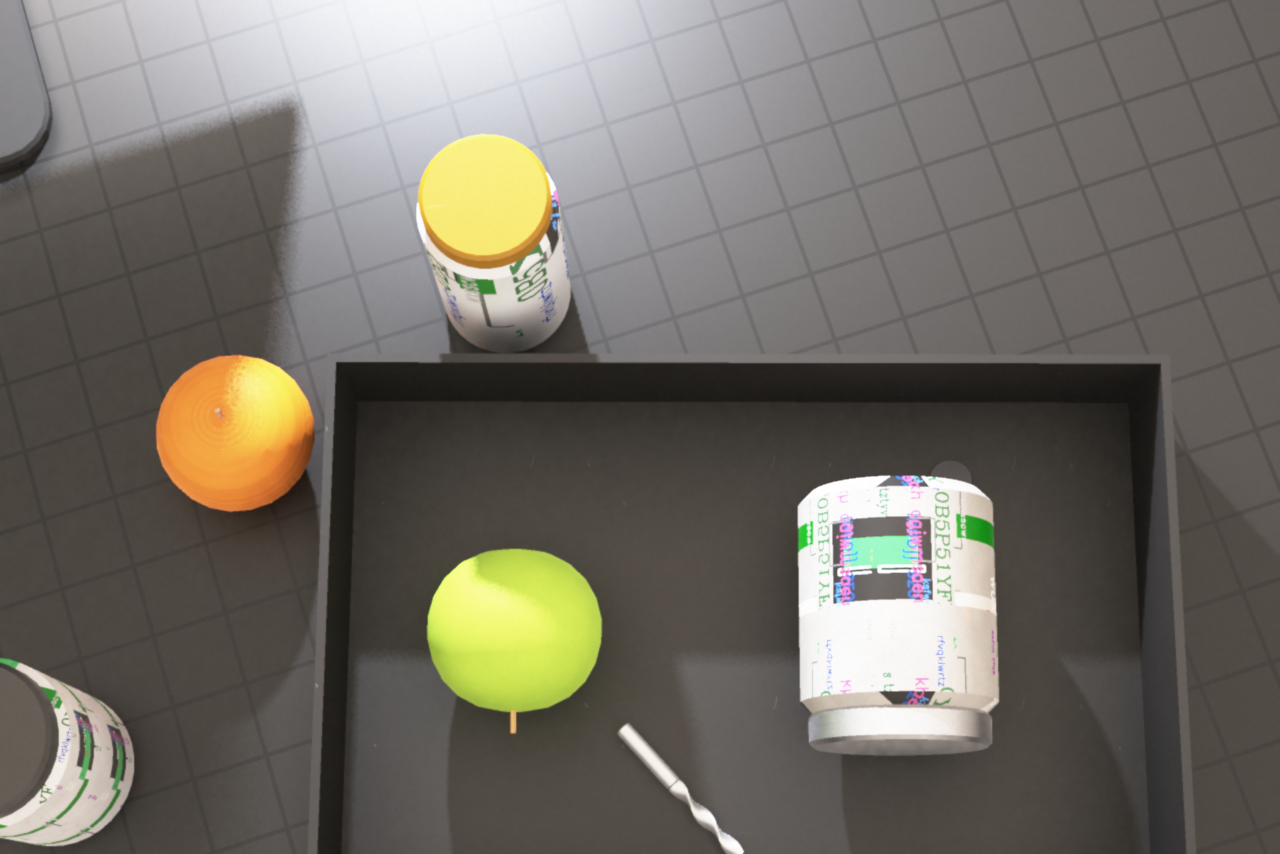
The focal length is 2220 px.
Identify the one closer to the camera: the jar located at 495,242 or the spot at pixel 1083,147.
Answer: The jar located at 495,242 is nearer.
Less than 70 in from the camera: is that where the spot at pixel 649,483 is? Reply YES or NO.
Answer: YES.
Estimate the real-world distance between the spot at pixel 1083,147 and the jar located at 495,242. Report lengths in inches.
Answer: Roughly 13 in.
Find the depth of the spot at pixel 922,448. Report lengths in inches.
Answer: I'd estimate 42 in.
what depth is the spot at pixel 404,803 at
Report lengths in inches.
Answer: That's 40 in.
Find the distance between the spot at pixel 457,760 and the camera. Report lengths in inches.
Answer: Depth: 41 in.
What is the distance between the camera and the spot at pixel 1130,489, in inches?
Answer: It's about 42 in away.
